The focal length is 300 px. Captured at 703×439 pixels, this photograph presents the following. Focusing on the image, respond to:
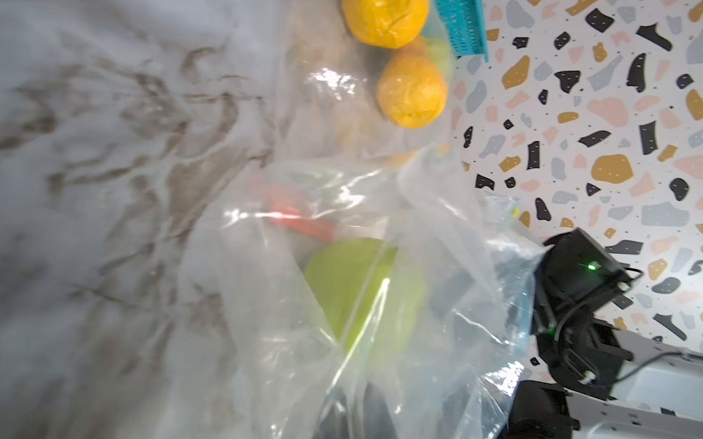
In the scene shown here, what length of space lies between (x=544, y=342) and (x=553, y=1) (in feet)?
1.969

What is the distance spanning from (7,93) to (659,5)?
81.8 cm

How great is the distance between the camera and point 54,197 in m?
0.089

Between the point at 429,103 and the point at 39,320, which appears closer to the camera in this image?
the point at 39,320

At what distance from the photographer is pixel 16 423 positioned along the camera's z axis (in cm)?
7.7

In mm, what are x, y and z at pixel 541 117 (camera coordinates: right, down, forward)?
(386, -192, 616)

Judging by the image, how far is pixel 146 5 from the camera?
0.395ft

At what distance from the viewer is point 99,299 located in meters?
0.095

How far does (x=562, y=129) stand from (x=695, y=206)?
256 millimetres

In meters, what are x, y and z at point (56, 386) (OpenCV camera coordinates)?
(-0.082, 0.043, 0.084)

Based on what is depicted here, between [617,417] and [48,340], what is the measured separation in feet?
1.686

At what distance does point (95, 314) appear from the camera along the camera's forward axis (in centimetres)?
9.4

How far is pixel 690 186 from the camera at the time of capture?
53.8 cm

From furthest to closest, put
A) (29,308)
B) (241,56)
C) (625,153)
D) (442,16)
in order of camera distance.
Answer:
1. (625,153)
2. (442,16)
3. (241,56)
4. (29,308)

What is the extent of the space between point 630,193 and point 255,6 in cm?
71.5

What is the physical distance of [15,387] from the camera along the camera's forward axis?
0.255 feet

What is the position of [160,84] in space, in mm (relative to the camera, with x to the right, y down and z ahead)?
(-74, -49, 122)

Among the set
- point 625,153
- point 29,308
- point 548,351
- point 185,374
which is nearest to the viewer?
point 29,308

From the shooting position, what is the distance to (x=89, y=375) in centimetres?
9.1

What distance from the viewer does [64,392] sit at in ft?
0.280

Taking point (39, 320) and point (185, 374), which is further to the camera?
point (185, 374)

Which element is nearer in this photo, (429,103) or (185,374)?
(185,374)

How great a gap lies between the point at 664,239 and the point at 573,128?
25.7cm
